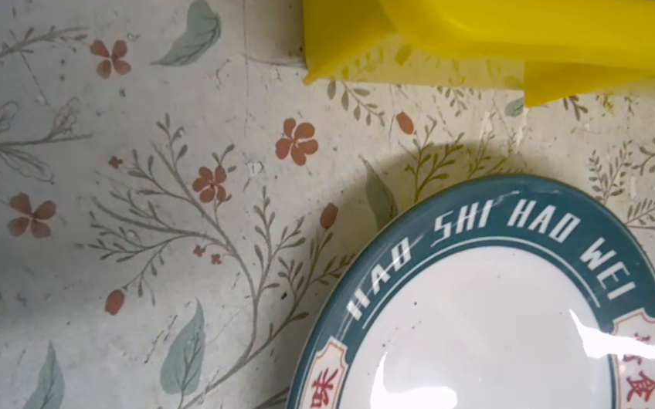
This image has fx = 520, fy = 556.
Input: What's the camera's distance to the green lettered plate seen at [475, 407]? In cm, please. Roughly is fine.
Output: 22
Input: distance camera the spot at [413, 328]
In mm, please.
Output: 206
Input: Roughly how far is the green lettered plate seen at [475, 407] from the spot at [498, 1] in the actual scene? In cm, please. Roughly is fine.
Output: 16
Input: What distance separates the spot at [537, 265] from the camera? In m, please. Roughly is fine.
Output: 0.23
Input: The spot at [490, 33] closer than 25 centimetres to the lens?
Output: yes
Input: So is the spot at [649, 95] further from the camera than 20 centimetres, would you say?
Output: yes
